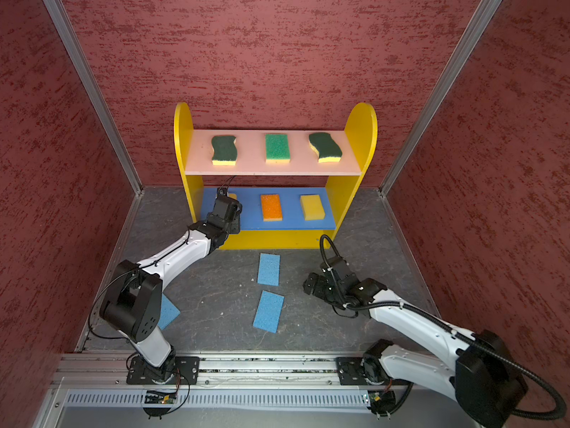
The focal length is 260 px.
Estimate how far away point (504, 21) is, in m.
0.685
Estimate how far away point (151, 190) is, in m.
1.241
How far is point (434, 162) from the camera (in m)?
0.943
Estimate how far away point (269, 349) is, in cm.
80.5
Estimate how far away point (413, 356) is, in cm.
58.3
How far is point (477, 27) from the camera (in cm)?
74.1
